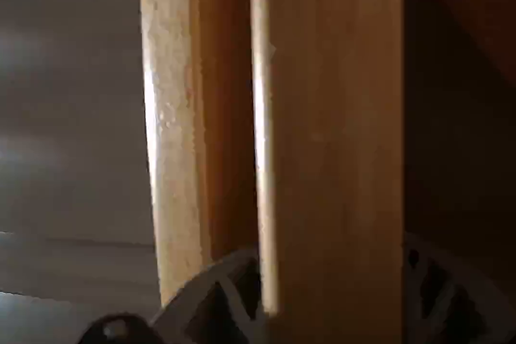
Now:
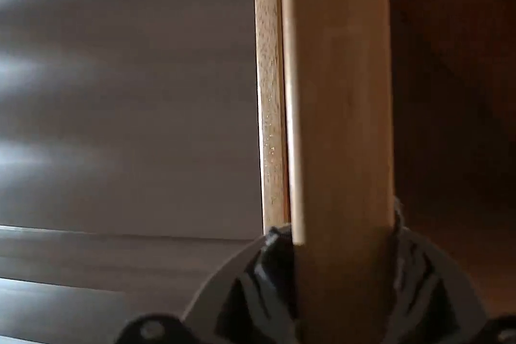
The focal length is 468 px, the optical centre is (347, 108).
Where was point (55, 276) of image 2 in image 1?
[7, 282]
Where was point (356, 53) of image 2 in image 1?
moved
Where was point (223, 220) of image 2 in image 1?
hidden
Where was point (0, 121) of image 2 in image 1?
out of view
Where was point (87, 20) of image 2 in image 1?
out of view
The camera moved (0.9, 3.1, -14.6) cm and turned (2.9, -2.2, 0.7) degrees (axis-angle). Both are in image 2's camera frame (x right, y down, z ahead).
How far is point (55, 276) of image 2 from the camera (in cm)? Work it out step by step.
In image 1: (7, 282)
Lens distortion: too large to triangulate
Estimated depth ~ 117.3 cm
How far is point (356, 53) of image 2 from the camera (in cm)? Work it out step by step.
In image 1: it moved, so can't triangulate
Estimated depth ~ 10.9 cm
